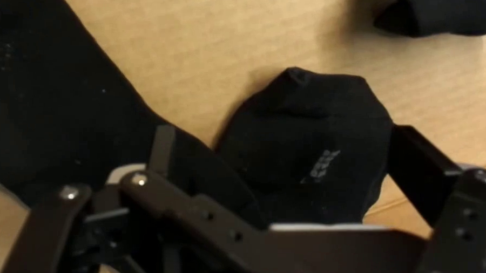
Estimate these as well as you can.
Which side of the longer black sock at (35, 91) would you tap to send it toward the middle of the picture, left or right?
left
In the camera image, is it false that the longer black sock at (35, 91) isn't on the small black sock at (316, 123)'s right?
no
